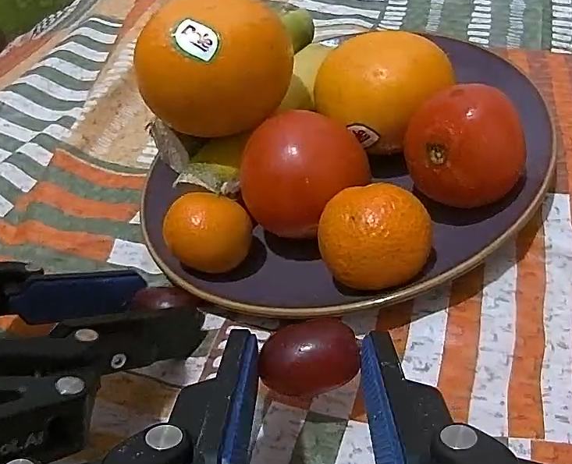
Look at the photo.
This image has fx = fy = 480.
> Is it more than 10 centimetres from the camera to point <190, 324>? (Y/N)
Y
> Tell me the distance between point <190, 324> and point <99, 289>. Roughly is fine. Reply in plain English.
Best guess: 4 centimetres.
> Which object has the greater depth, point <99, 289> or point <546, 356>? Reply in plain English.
Point <99, 289> is the farther one.
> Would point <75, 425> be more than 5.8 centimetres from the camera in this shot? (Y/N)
Y
